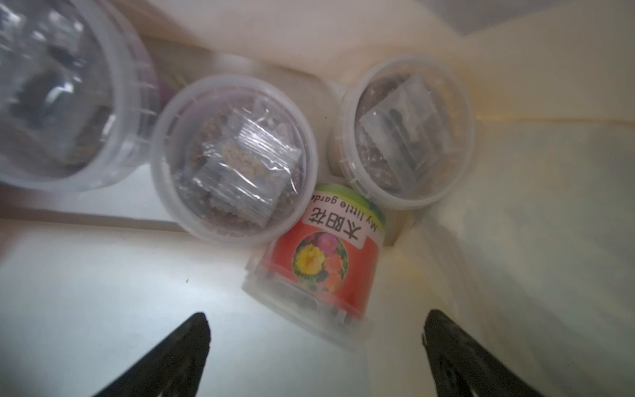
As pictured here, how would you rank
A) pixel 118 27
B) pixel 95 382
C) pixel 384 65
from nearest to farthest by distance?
pixel 118 27, pixel 384 65, pixel 95 382

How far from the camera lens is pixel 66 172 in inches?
3.15

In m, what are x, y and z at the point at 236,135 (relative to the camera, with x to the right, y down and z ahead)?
(-0.033, -0.025, 0.093)

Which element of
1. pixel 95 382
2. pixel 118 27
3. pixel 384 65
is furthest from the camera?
pixel 95 382

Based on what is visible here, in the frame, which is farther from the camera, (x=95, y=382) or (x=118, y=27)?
(x=95, y=382)

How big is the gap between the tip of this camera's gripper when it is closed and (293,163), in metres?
0.066

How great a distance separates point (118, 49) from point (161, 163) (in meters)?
0.036

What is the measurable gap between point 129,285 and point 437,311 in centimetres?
17.0

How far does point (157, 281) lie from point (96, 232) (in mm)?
45

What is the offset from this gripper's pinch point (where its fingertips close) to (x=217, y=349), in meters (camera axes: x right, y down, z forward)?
(-0.065, 0.042, 0.050)

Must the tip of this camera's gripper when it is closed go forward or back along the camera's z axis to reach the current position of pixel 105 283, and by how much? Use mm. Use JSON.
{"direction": "forward", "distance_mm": 37}

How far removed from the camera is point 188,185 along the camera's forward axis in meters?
0.091

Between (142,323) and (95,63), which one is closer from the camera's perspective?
(95,63)

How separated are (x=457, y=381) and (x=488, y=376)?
0.020 m

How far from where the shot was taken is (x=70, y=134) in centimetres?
7.9

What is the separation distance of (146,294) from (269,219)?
0.336 feet

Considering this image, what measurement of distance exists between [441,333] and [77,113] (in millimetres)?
151

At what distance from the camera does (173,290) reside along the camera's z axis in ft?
0.458

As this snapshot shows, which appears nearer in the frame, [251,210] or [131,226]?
[251,210]

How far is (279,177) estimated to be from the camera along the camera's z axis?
0.099 meters

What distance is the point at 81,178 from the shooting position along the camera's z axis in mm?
79

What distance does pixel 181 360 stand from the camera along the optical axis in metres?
0.077

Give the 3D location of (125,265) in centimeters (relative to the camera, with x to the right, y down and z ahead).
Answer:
(-11.6, 3.9, 13.6)

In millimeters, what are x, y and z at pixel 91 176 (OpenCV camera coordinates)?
(-80, -7, 79)

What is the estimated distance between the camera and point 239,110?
92 millimetres

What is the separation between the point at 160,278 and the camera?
0.455ft

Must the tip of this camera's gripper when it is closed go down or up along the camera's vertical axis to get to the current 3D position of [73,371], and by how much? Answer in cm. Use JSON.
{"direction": "down", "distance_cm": 4.1}
